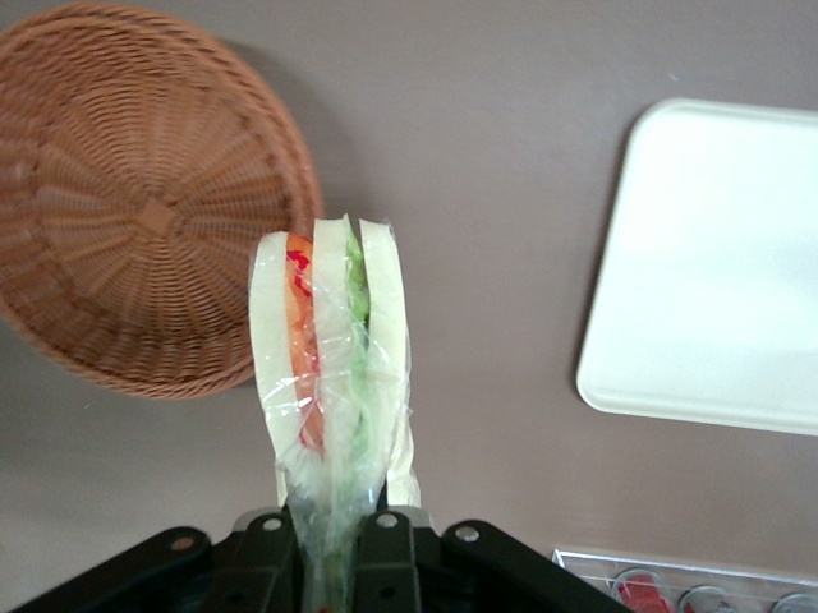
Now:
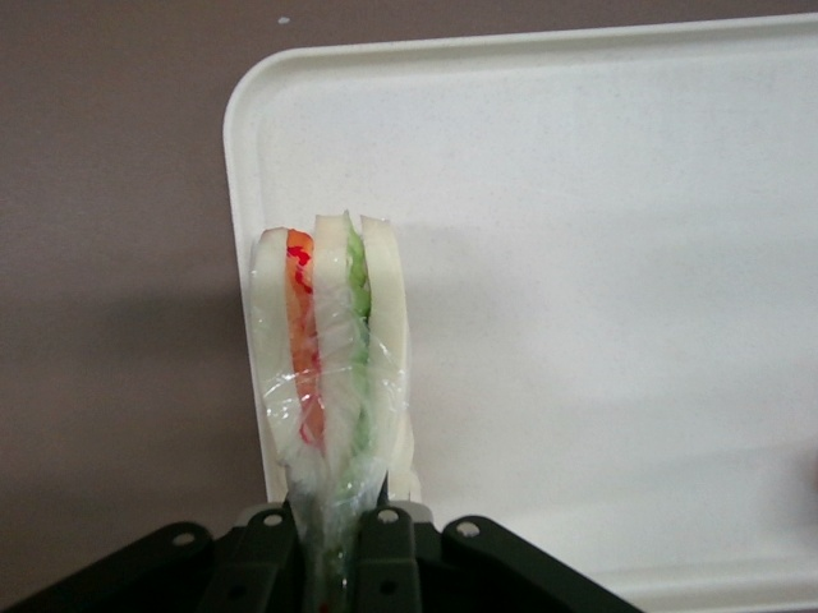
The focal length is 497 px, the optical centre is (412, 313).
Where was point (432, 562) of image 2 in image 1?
on the gripper
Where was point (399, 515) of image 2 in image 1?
on the gripper
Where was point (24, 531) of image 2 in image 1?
[447, 324]
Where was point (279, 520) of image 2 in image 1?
on the gripper
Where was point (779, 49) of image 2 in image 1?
out of view
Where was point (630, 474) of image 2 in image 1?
[774, 354]
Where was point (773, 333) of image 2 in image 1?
out of view
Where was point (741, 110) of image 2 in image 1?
out of view
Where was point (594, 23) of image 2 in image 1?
out of view
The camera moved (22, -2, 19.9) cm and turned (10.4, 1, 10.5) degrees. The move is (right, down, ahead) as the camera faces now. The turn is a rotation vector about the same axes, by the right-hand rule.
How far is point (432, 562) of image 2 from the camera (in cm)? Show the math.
Match in image 1: it moves with the camera, so can't triangulate
Estimated depth: about 10.5 cm
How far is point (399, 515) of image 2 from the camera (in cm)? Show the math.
Match in image 1: it moves with the camera, so can't triangulate
Estimated depth: about 11.9 cm
